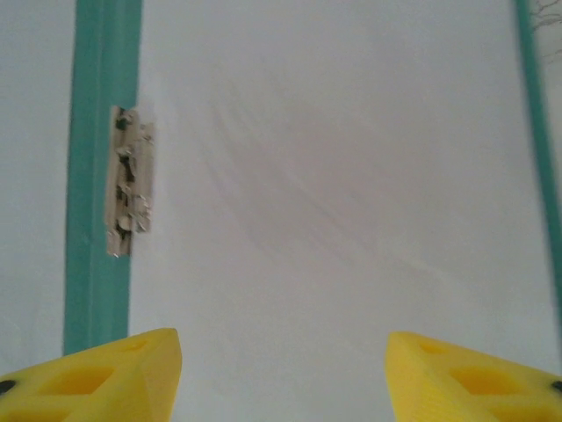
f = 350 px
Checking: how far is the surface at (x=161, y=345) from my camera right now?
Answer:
That's 8.1 centimeters.
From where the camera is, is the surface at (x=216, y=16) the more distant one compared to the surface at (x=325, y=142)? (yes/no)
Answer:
yes
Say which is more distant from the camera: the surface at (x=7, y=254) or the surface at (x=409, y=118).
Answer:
The surface at (x=7, y=254) is more distant.
